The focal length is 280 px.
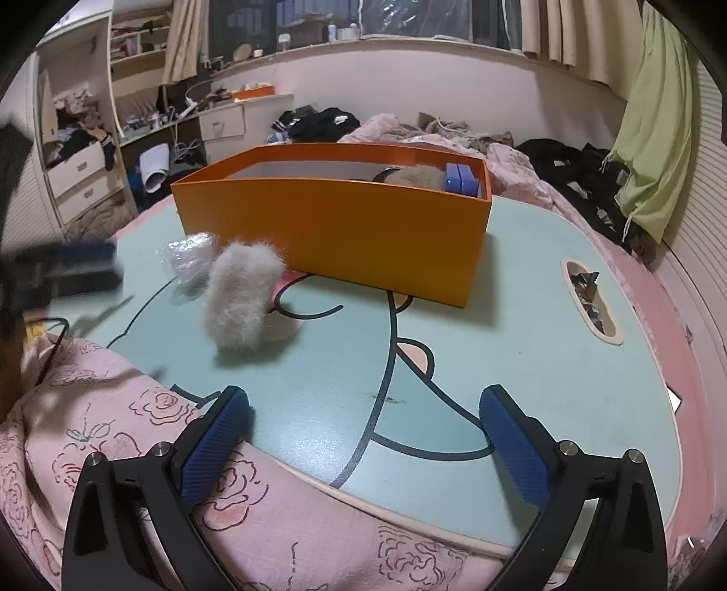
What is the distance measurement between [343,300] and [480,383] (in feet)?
0.298

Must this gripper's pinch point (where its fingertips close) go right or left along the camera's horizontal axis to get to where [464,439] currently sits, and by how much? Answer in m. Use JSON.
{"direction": "right", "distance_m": 0.041}

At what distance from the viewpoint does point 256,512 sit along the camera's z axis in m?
0.070

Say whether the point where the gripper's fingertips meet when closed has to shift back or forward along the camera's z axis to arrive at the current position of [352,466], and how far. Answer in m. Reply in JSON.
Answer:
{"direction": "back", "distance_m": 0.033}

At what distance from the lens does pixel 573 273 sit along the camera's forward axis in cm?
19.5

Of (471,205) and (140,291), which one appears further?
(140,291)

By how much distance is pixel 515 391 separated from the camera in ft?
0.389

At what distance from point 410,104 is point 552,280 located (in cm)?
132.8

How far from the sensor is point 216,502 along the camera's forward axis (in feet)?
0.221

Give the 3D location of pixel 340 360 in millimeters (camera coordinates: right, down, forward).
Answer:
(-12, 25, 135)

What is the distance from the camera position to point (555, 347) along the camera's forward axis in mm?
137

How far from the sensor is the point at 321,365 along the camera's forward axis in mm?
132

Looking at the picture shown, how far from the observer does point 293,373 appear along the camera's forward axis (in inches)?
5.06

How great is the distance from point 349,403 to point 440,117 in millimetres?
1403

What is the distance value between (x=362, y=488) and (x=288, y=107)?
1769 millimetres

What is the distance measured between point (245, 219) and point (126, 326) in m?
0.119

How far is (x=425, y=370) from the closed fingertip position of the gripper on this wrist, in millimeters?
30

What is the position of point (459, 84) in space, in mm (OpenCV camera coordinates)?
(443, -1040, 929)

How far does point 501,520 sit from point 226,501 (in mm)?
101

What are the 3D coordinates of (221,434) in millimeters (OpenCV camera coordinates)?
(-51, 45, 83)

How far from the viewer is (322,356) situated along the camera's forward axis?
5.37 inches

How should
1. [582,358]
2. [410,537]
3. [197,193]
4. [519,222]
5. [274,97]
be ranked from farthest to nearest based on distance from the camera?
[274,97], [519,222], [197,193], [582,358], [410,537]

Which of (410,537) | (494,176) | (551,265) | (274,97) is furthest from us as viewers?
(274,97)

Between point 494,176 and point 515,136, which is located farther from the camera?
point 515,136

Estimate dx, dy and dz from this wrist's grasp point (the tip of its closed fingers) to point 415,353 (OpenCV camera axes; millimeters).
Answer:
(25, -14, 8)

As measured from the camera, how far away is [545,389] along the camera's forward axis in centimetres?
11.8

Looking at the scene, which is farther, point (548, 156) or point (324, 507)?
point (548, 156)
